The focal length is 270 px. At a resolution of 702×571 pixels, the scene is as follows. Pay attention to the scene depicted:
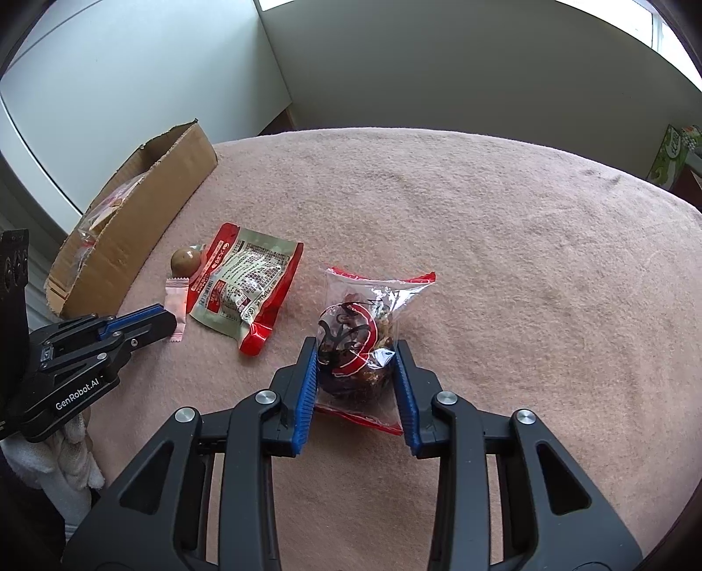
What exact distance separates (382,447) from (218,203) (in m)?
0.241

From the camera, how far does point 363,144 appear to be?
0.756 ft

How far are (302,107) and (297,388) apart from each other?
82.2cm

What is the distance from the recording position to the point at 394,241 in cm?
16.6

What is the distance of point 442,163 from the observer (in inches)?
7.74

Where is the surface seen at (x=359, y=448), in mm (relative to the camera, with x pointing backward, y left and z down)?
(-108, -3, 79)

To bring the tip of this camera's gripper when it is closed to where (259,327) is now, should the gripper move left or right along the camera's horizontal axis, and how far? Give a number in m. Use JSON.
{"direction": "left", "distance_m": 0.054}

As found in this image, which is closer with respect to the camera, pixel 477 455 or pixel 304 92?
pixel 477 455

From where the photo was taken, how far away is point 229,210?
0.722 feet

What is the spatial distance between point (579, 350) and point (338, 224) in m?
0.173

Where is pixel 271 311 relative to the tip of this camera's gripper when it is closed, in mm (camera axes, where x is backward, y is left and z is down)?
(-20, 47, -17)

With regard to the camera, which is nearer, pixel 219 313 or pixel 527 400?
pixel 527 400

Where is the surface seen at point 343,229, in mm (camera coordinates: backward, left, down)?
(-180, 6, -32)

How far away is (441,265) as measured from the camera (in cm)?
15.1

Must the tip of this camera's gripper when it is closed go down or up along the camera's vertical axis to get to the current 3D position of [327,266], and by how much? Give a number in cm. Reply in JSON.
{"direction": "up", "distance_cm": 4.4}

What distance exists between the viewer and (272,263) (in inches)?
6.61

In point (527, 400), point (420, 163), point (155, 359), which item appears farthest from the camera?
point (420, 163)

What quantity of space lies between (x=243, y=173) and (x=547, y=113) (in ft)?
2.270

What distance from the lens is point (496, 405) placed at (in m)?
0.105

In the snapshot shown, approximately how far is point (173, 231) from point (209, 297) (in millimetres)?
124

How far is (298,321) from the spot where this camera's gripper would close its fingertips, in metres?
0.040

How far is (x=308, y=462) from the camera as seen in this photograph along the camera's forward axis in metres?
0.107

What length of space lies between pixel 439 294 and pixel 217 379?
139 mm

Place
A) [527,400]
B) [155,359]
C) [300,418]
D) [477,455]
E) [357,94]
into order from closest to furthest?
[477,455] → [300,418] → [527,400] → [155,359] → [357,94]

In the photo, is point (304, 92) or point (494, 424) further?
point (304, 92)

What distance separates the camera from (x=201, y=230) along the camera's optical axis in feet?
0.712

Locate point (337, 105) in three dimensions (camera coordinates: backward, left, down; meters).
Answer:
(-0.650, 0.043, -0.485)
